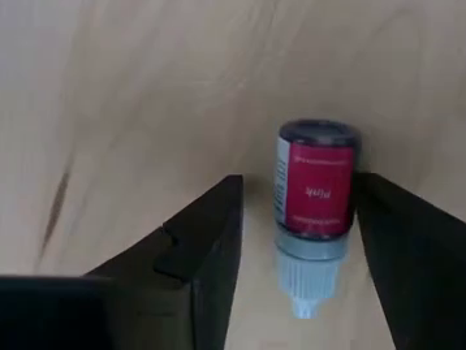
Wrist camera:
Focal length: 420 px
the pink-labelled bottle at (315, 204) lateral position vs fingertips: right by 5 millimeters
